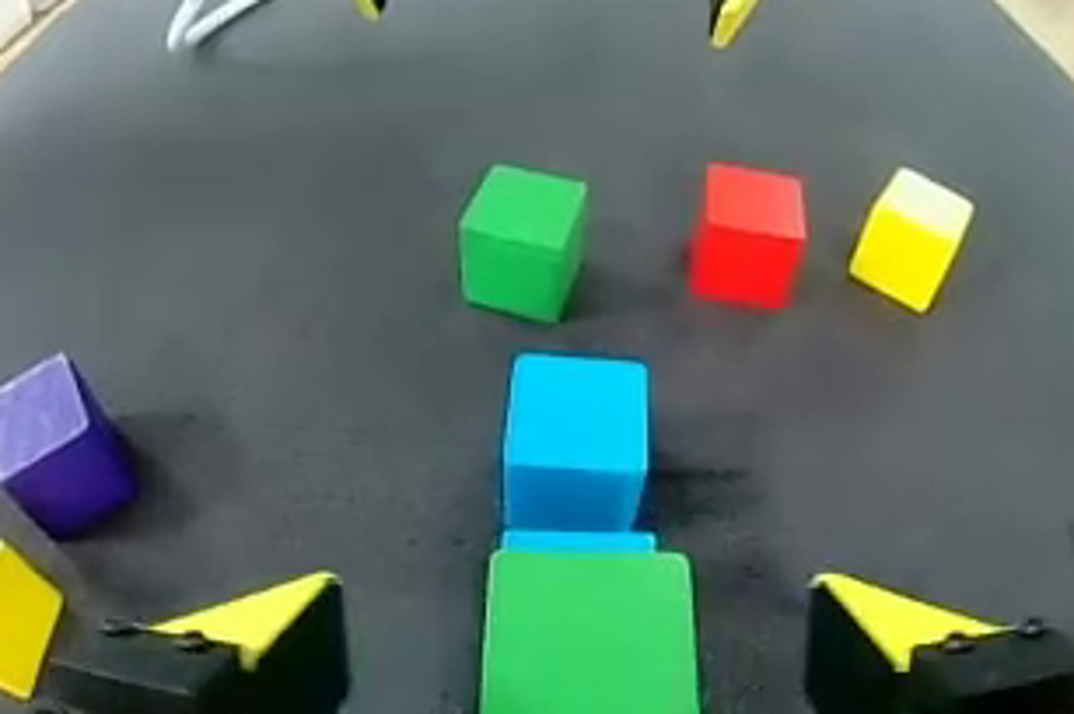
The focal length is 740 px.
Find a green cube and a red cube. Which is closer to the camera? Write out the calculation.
Green cube: at (592, 631), depth ~ 9.6 cm
Red cube: at (746, 246), depth ~ 21.3 cm
Compare the depths: 9.6 < 21.3
Answer: green cube
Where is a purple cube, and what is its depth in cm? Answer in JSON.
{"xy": [57, 453], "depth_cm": 13.6}
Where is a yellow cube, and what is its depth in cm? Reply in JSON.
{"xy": [918, 218], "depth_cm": 21.9}
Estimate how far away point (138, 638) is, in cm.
6.9
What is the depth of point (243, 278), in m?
0.218
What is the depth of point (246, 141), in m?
0.269
